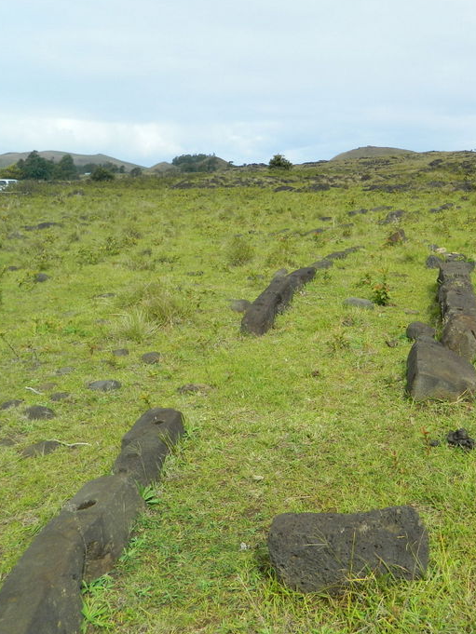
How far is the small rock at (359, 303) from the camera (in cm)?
760.8
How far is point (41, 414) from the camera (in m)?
4.394
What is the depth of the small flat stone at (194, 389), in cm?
484.4
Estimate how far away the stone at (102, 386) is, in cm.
480.0
